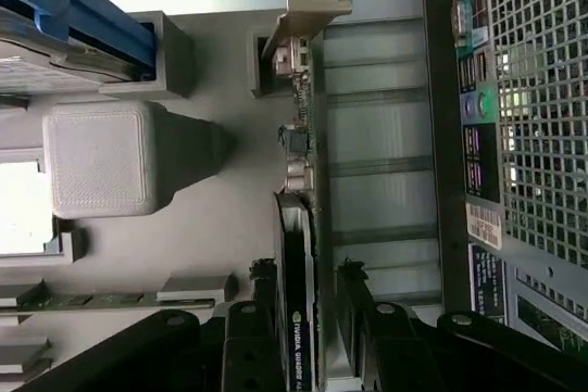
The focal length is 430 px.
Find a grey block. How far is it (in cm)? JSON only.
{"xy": [219, 289], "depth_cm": 22.0}
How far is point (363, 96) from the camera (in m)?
0.244
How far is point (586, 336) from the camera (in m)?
0.142
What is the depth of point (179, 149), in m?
0.138
